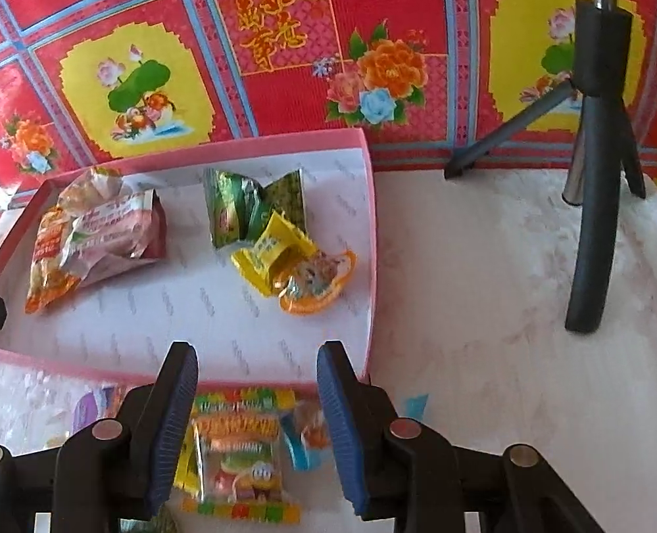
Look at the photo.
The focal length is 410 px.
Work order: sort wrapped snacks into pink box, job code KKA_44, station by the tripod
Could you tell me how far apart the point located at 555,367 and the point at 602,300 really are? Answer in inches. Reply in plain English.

Straight-line distance, the point located at 555,367 to the point at 602,300: 1.7 in.

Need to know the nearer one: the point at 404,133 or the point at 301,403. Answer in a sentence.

Of the point at 404,133 and the point at 301,403, the one in front from the camera's view is the point at 301,403.

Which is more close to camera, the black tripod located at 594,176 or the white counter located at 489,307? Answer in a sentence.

The nearer to the camera, of the black tripod located at 594,176 and the white counter located at 489,307, is the black tripod.

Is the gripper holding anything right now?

No, its jaws are open, with a colourful snack packet visible between them.

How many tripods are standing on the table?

Just one

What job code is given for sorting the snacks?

KKA_44

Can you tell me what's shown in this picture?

A black two-fingered gripper is over a pale tabletop with colourful wrapped snacks, some of them in a shallow pink-edged box, with a black tripod and a red floral cloth behind.

